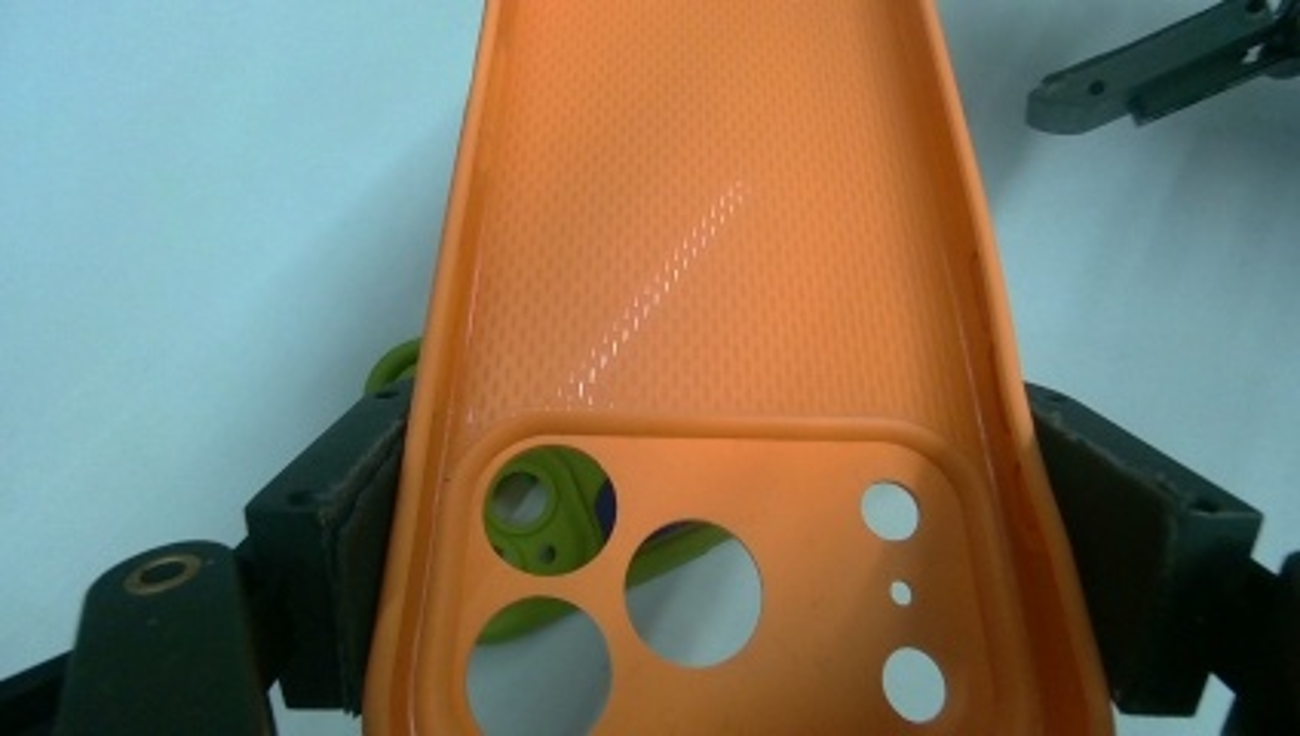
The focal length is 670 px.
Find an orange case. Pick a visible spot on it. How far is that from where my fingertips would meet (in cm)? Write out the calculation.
Where the fingertips would meet: at (706, 412), depth ≈ 11.4 cm
Orange case: at (718, 317), depth ≈ 8.6 cm
Ahead = object depth − fingertip depth = 8.6 − 11.4 = -2.8 cm
Right of the fingertips ≈ -0.1 cm
Down from the fingertips ≈ -1.4 cm
Total distance = √(ahead² + right² + down²) = √((-2.8)² + (-0.1)² + (-1.4)²) = 3.1 cm
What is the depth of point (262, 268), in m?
0.18
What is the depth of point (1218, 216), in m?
0.23
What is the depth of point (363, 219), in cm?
19.1
